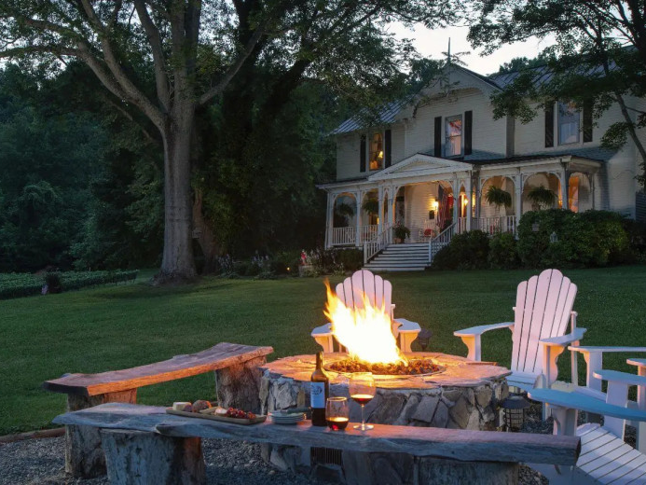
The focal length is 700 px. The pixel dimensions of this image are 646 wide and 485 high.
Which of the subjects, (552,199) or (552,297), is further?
(552,199)

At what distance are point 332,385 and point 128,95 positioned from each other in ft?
50.2

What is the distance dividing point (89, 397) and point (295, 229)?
26.4 m

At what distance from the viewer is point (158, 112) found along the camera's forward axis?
18.2 m

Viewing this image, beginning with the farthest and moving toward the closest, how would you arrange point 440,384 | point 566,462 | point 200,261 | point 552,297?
point 200,261, point 552,297, point 440,384, point 566,462

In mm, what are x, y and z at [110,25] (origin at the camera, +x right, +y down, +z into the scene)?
(-5015, -5115, 16393)

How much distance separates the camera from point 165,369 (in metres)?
4.74

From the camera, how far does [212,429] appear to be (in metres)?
3.37

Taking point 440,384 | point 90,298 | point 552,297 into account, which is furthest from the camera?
point 90,298

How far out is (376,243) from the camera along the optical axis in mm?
21588

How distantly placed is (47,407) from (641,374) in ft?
15.7

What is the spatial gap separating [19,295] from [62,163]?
99.5 ft

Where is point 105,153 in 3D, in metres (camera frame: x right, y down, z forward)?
(-9.84, -4.03, 31.46)

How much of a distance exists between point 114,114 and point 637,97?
14536 mm

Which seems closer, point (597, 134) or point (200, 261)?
point (597, 134)

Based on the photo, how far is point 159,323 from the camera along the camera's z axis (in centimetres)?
1166

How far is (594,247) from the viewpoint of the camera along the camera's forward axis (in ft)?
53.8

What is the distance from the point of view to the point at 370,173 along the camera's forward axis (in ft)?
81.8

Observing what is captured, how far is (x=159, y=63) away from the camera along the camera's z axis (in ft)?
60.0

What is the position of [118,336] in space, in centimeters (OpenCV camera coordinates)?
(-307, 141, 1044)

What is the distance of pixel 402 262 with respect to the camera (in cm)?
2015

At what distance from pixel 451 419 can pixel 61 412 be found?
3.45 meters

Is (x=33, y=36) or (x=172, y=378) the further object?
(x=33, y=36)
